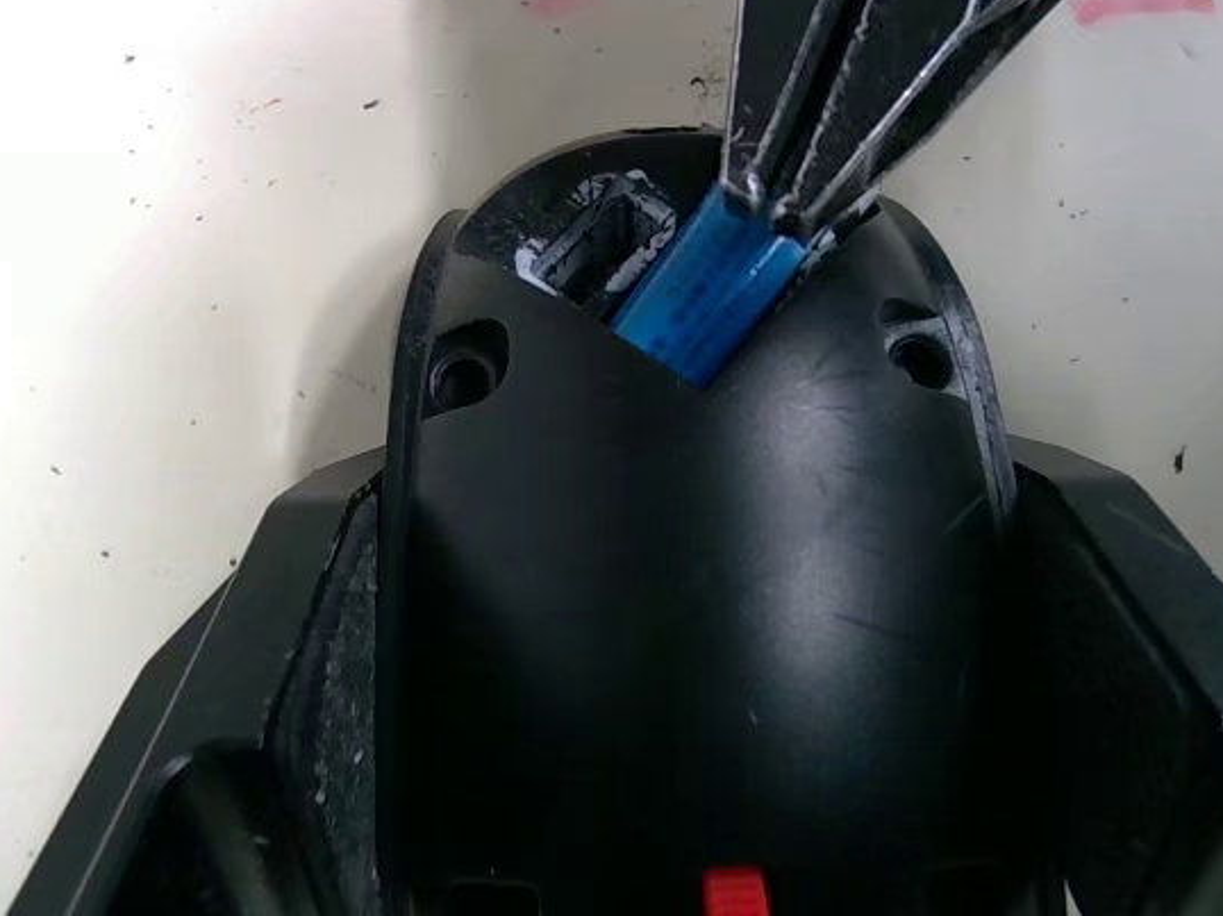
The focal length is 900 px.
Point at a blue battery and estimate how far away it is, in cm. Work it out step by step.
Position in the image: (712, 280)
Endpoints: (657, 357), (764, 216)
Apparent size = √((764 - 657)² + (357 - 216)²) = 177 px
True size ≈ 1.5 cm
Depth = focal length · true size / apparent size = 900 · 1.5 / 177 = 7.6 cm
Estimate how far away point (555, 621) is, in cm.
7.2
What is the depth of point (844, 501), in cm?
7.5
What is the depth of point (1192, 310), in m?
0.112
